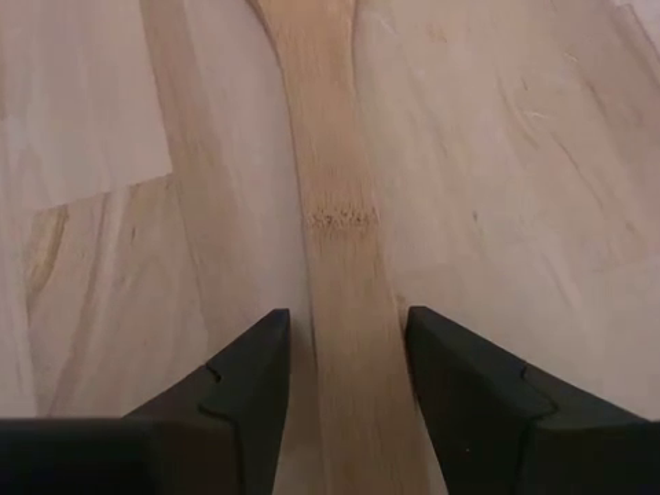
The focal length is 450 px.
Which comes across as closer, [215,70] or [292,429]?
[292,429]

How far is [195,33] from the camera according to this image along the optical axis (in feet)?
0.42

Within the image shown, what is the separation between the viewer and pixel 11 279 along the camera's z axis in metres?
0.11

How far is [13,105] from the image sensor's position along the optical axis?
12.3 centimetres

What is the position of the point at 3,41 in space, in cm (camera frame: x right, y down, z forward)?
(-9.7, -6.1, 12.7)

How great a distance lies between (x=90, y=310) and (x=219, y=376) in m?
0.06

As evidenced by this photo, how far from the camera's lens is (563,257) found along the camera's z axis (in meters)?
0.11

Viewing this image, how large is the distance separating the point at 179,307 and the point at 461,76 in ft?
0.32

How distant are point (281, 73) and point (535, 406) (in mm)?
104

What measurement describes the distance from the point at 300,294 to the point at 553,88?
0.284ft

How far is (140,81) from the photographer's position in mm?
124

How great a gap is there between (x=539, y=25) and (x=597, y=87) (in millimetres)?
23

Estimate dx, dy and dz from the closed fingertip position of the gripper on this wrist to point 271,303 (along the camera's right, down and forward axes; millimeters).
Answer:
(-21, -5, 1)

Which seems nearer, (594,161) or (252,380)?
(252,380)

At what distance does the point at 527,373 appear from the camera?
2.84 inches

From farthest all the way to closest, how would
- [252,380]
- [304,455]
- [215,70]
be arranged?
[215,70]
[304,455]
[252,380]

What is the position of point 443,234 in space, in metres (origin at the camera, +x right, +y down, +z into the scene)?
(0.028, -0.003, 0.112)

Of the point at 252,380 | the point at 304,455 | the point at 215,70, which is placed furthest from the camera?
the point at 215,70

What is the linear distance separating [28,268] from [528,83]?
14.2 cm

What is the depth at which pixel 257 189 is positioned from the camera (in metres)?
0.12

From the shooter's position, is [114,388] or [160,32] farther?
[160,32]

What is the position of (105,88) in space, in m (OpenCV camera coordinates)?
(-0.064, -0.045, 0.124)

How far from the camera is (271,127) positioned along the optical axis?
0.399 feet

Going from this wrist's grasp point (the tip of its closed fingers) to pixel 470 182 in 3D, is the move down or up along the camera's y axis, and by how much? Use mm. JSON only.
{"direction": "up", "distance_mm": 36}

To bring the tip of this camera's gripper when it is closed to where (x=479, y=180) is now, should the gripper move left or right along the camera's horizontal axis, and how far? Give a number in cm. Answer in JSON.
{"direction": "right", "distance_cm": 3.2}

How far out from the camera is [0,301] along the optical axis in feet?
0.36

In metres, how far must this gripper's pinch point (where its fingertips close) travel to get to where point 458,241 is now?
0.03
